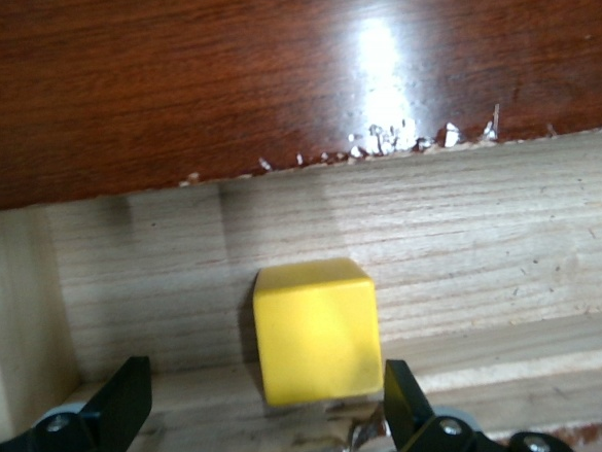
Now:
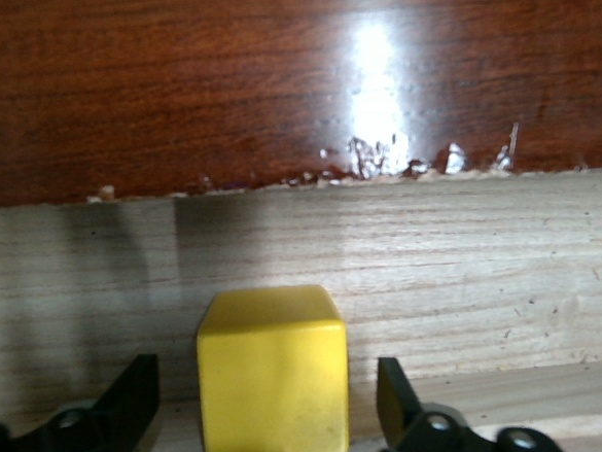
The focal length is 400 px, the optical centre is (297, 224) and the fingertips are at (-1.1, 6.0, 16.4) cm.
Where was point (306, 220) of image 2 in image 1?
[332, 202]
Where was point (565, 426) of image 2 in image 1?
[568, 362]
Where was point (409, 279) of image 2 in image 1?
[424, 248]
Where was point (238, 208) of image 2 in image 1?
[273, 195]
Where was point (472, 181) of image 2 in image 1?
[468, 153]
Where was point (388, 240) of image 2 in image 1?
[404, 214]
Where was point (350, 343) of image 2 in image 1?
[377, 306]
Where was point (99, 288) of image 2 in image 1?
[161, 271]
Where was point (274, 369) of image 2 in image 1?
[317, 321]
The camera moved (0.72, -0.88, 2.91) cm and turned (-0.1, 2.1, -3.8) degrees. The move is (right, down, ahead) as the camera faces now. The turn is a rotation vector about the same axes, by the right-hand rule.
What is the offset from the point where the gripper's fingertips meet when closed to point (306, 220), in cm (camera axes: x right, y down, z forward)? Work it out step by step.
Match in image 1: (332, 202)
Lens distortion: small
Without the rotation = (332, 202) rotated by (0.1, -2.1, 3.8) degrees = (319, 203)
Disparity in y = 203 - 220 = -17 px
Pixels from centre = 203 - 224 = -21 px
Depth = (focal length * move down - pixels from centre * move ahead) / disparity = (400 * (-0.88) - (-21) * 2.91) / (-17) = (-352 - (-61.11)) / (-17) = -290.89 / (-17) = 17.1 cm
Right of the camera = (x - centre x) * depth / focal length = (306 - 297) * 17.1 / 400 = 0.4 cm
Down from the camera = (y - centre y) * depth / focal length = (220 - 224) * 17.1 / 400 = -0.2 cm
From the fingertips = (right, down, depth) - fingertips = (0.4, -0.2, 17.1) - (-1.1, 6.0, 16.4) = (1.5, -6.2, 0.7) cm
If I closed now, would that point be between the fingertips? no
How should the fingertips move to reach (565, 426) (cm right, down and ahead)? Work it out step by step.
Match in image 1: (568, 362)
Lens distortion: small
Without the rotation = (568, 362) rotated by (0.1, -2.1, 3.8) degrees = (538, 375)
Disparity in y = 375 - 426 = -51 px
Pixels from centre = 375 - 224 = 151 px
Depth = (focal length * move down - pixels from centre * move ahead) / disparity = (400 * (-0.88) - 151 * 2.91) / (-51) = (-352 - 439.41) / (-51) = -791.41 / (-51) = 15.5 cm
Right of the camera: about 10.5 cm
Down from the camera: about 8.0 cm
From the fingertips = (right, down, depth) - fingertips = (10.5, 8.0, 15.5) - (-1.1, 6.0, 16.4) = (11.6, 2.0, -0.9) cm
If I closed now, would that point be between the fingertips? no
